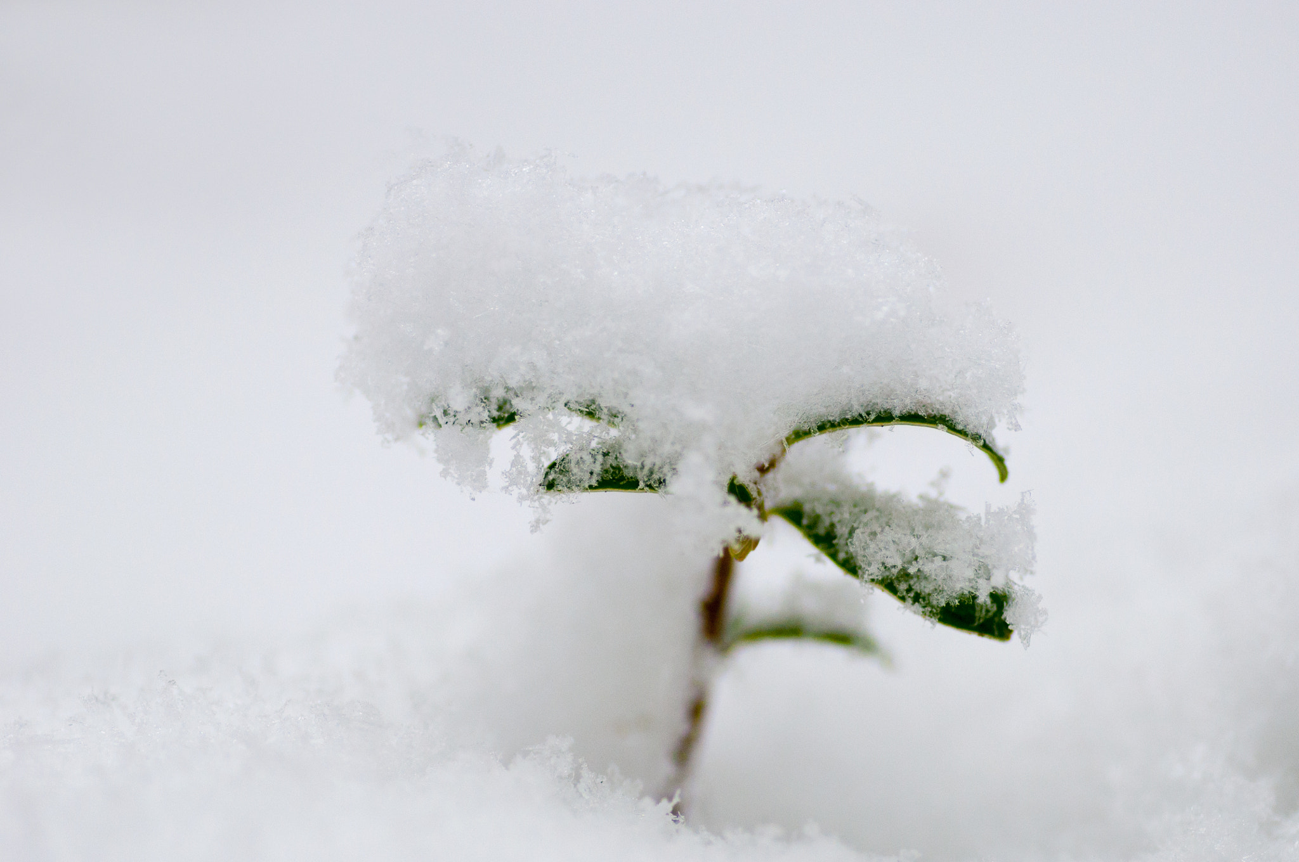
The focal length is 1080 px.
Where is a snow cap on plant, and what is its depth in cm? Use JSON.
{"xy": [658, 334], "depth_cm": 8.7}
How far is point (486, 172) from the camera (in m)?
0.093
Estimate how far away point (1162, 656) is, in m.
0.140
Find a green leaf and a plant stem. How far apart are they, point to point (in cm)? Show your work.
Green leaf: pixel (907, 582), depth ~ 9.3 cm
Plant stem: pixel (703, 670), depth ~ 11.1 cm
Offset in the image plane ~ 2.0 cm
Depth offset = 11.1 - 9.3 = 1.8 cm
Straight-line distance = sqrt(offset in the image plane**2 + depth offset**2) = sqrt(2.0**2 + 1.8**2) = 2.7 cm
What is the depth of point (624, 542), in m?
0.130
